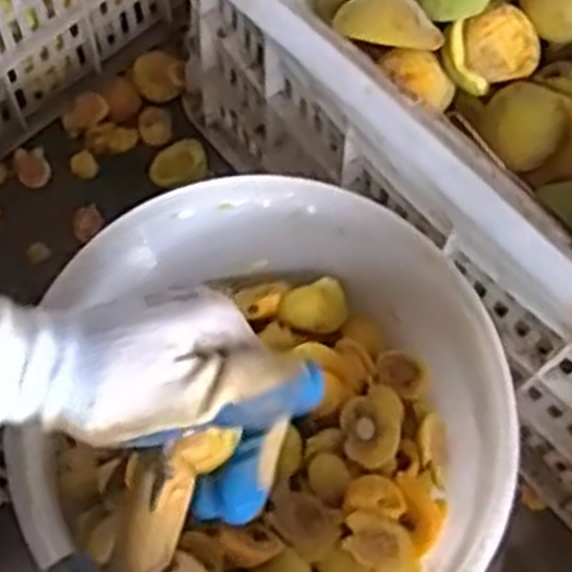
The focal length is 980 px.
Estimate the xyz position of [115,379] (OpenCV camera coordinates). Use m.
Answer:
(-0.065, 0.035, 0.377)

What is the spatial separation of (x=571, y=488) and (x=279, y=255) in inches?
11.21

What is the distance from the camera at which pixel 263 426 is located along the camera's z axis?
0.400 m

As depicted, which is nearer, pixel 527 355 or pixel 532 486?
pixel 527 355

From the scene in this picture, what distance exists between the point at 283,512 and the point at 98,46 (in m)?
0.453

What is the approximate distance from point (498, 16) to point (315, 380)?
0.820ft

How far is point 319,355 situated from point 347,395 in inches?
1.27

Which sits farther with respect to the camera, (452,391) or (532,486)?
(532,486)

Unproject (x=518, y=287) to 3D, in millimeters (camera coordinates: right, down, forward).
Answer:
(124, 0, 537)

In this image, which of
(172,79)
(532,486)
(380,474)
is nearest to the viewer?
(380,474)

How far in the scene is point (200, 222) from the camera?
598 mm

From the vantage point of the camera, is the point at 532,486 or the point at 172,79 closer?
the point at 532,486

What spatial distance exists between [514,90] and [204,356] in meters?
0.261

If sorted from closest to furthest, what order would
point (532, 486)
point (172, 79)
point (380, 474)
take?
point (380, 474), point (532, 486), point (172, 79)

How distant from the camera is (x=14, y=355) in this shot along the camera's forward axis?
0.375 metres

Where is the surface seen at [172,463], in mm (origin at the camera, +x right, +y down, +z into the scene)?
(-45, 69, 394)

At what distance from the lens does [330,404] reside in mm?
617

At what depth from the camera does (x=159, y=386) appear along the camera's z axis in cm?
37.4

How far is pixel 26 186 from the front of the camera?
0.824 metres

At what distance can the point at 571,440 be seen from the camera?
67.4 cm

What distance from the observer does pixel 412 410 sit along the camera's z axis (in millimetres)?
634

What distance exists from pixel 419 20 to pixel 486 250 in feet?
0.425

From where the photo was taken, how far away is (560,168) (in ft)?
1.759
